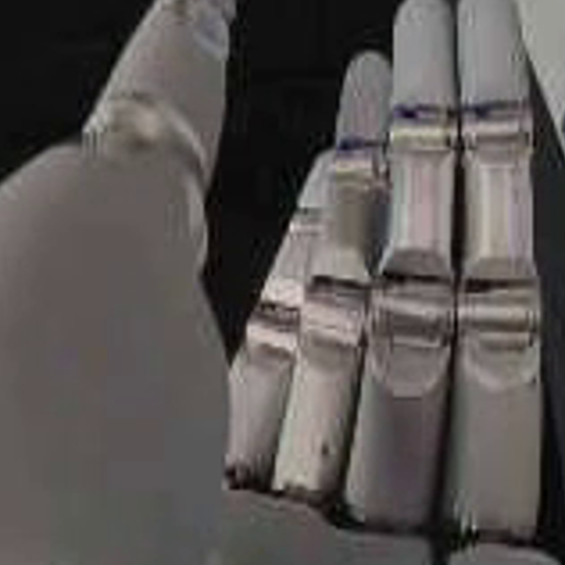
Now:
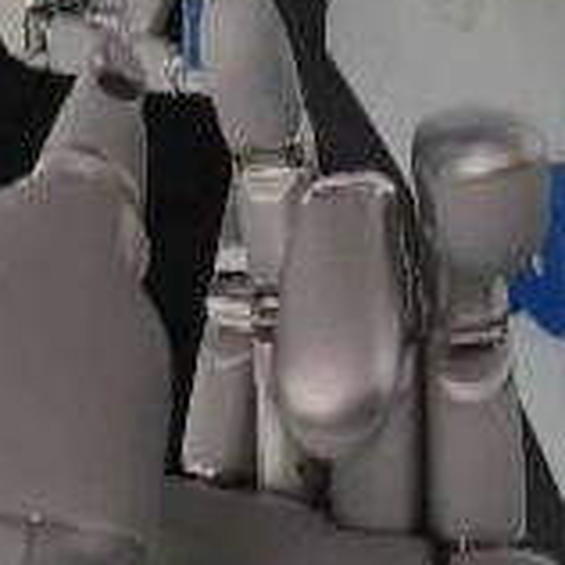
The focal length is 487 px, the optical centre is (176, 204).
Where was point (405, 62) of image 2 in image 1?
out of view
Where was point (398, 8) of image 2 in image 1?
out of view
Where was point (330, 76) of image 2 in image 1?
out of view
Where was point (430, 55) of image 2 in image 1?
out of view
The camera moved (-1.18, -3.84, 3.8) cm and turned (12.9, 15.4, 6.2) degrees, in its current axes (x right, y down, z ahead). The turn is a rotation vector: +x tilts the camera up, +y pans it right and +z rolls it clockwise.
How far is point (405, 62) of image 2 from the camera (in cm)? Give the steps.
In image 1: out of view, so can't triangulate
Depth ≈ 27.2 cm
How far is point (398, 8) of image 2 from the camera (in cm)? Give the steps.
In image 1: out of view, so can't triangulate
Depth ≈ 26.3 cm
